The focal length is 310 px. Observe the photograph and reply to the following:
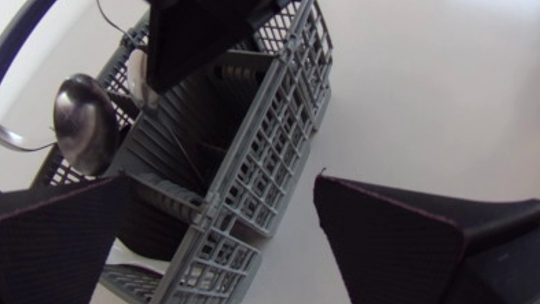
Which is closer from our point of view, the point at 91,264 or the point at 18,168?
the point at 91,264

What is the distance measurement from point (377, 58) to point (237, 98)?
155 millimetres

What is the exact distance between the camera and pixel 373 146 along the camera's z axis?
25.6 cm

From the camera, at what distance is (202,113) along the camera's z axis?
8.76 inches

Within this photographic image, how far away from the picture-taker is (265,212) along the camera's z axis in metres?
0.213

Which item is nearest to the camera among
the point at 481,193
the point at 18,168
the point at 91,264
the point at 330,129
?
the point at 91,264

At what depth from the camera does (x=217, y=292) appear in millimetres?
189

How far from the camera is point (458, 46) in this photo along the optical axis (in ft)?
0.878

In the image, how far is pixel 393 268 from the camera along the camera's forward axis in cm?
7.0

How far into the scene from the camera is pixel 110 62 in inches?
8.45

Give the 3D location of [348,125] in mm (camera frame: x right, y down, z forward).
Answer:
(70, -21, 271)

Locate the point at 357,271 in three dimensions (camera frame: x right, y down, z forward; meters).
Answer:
(0.027, 0.036, 0.087)

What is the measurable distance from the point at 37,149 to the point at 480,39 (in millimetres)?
587

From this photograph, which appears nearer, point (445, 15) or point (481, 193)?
point (481, 193)

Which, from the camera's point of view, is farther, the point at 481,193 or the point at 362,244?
the point at 481,193

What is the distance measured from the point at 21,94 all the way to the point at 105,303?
0.526 metres

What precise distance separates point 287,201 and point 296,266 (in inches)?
2.07

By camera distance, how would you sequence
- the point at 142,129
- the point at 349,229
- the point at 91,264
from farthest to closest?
the point at 142,129 → the point at 349,229 → the point at 91,264

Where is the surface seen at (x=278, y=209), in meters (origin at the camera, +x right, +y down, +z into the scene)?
(0.007, 0.044, 0.235)

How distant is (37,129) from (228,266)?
444 millimetres

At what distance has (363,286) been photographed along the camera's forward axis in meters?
0.083

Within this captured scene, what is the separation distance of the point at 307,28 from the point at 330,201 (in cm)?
13.5

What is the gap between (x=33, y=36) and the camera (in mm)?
504
